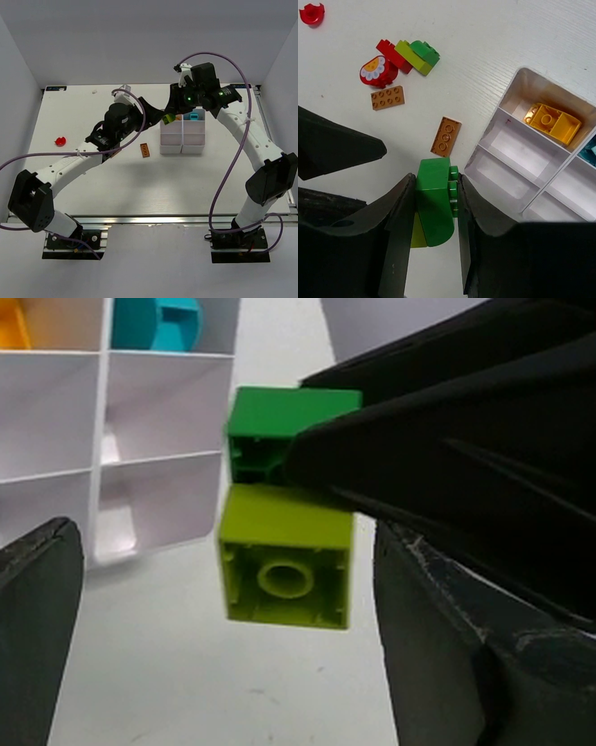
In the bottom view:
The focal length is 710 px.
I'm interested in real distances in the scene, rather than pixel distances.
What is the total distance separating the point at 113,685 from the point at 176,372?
0.193 m

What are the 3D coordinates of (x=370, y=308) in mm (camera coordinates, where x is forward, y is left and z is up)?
(740, -78, 228)

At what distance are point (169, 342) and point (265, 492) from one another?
214 mm

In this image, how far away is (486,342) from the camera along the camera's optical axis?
0.174m

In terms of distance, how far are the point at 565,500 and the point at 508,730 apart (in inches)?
3.51

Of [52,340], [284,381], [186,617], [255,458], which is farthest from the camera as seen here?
[284,381]

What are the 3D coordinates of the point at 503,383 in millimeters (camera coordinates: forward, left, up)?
(145, -42, 28)

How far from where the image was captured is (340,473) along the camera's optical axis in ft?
0.535

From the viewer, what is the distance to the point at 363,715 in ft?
2.109

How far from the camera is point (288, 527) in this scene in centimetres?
16.7

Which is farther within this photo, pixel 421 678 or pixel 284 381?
pixel 284 381

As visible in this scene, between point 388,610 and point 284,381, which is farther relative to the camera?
point 284,381

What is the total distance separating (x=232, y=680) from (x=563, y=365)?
0.414 metres

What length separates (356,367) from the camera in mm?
181

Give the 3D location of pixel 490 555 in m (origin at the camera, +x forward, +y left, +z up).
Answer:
(0.164, -0.043, -0.007)

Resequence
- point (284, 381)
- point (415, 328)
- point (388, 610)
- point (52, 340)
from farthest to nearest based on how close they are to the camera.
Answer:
point (415, 328) → point (284, 381) → point (52, 340) → point (388, 610)

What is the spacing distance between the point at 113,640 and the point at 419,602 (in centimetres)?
35.8

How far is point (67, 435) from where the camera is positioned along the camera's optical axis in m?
0.335

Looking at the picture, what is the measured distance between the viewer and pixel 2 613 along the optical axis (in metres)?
0.101

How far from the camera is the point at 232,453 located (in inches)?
6.77

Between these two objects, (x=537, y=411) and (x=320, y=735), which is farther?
(x=320, y=735)

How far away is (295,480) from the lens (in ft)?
0.546
